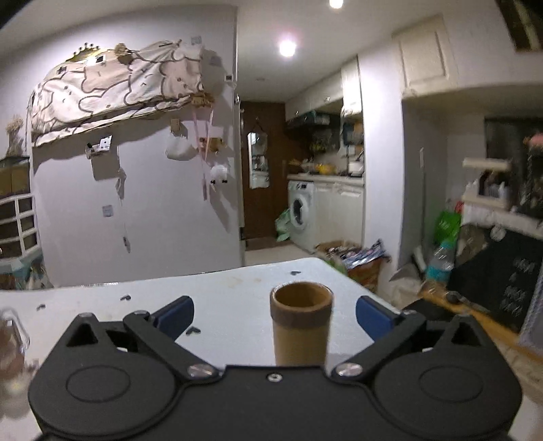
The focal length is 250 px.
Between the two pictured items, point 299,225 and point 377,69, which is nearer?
point 377,69

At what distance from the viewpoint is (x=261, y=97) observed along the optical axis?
2987 millimetres

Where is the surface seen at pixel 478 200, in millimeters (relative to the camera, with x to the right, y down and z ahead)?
(1095, -187, 1039)

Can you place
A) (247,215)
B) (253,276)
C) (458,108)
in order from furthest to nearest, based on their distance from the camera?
1. (247,215)
2. (458,108)
3. (253,276)

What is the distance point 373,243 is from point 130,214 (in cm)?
166.5

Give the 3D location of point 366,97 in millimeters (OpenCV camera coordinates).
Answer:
(688, -1069, 1659)

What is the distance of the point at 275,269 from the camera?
645 millimetres

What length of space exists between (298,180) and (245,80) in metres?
1.36

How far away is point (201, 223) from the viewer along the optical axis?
1196mm

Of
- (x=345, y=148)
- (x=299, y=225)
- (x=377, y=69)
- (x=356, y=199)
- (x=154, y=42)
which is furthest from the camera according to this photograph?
(x=299, y=225)

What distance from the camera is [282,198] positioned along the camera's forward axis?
349.7cm

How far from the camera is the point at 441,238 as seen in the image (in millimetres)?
1513

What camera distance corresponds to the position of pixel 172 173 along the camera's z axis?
43.15 inches

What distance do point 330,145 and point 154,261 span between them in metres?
2.63

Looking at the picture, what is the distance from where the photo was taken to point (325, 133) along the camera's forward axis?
3.08 m

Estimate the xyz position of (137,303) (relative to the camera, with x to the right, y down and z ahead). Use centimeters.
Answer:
(-30.2, 14.8, 47.3)

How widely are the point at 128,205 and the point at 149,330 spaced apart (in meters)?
1.21

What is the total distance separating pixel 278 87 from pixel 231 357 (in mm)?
2929

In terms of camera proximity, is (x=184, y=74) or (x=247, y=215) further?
(x=247, y=215)

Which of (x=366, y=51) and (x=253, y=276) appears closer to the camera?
(x=253, y=276)

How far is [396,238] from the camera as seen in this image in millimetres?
1602

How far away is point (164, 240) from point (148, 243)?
85 mm

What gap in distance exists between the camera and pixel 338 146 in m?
2.88
